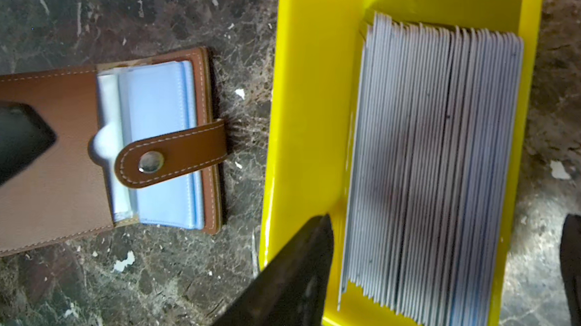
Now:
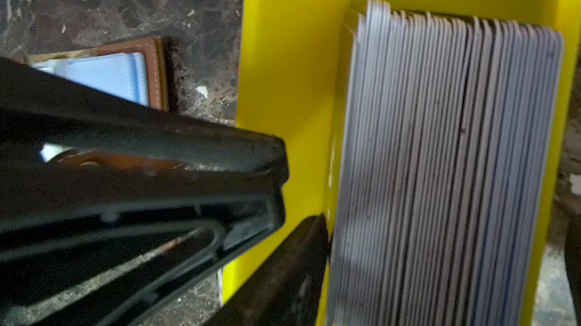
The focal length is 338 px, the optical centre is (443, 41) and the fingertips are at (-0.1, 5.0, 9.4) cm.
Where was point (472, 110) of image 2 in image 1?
[454, 100]
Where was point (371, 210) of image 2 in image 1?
[377, 182]
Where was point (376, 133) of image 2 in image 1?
[381, 120]
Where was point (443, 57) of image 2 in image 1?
[432, 59]
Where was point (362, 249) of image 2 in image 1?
[370, 214]
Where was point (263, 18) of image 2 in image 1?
[292, 31]
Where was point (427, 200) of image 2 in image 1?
[421, 172]
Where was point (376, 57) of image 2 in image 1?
[380, 60]
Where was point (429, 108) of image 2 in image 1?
[422, 100]
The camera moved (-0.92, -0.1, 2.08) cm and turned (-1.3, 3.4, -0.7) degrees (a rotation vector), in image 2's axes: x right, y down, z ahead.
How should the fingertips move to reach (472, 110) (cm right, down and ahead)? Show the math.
Same point in image 1: (454, 100)
Lens distortion: small
Without the rotation = (454, 100) rotated by (1.3, -3.4, 0.7) degrees = (433, 92)
Shift in x = 433 - 472 = -39 px
Pixels from centre = 433 - 443 = -10 px
Depth = (focal length × move right - pixels from centre × move ahead) / shift = (338 × (-0.92) - (-10) × 2.08) / (-39) = (-310.96 - (-20.8)) / (-39) = -290.16 / (-39) = 7.4 cm
Right of the camera = (x - centre x) × depth / focal length = (472 - 443) × 7.4 / 338 = 0.6 cm
Down from the camera = (y - centre y) × depth / focal length = (110 - 41) × 7.4 / 338 = 1.5 cm
Offset = (right, down, depth) - fingertips = (0.6, 1.5, 7.4) - (-0.1, 5.0, 9.4) = (0.7, -3.5, -2.0) cm
Is that point where the fingertips would close? no
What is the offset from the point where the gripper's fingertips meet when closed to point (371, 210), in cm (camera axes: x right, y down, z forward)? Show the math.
Same point in image 1: (377, 182)
Lens distortion: small
Without the rotation = (377, 182) rotated by (1.3, -3.4, 0.7) degrees = (355, 174)
Shift in y = 174 - 210 = -36 px
Pixels from centre = 174 - 41 = 133 px
Depth = (focal length × move down - pixels from centre × move ahead) / shift = (338 × (-0.1) - 133 × 2.08) / (-36) = (-33.8 - 276.64) / (-36) = -310.44 / (-36) = 8.6 cm
Right of the camera ≈ -1.8 cm
Down from the camera ≈ 4.0 cm
Offset = (right, down, depth) - fingertips = (-1.8, 4.0, 8.6) - (-0.1, 5.0, 9.4) = (-1.7, -1.0, -0.8) cm
Is that point where the fingertips would close? maybe
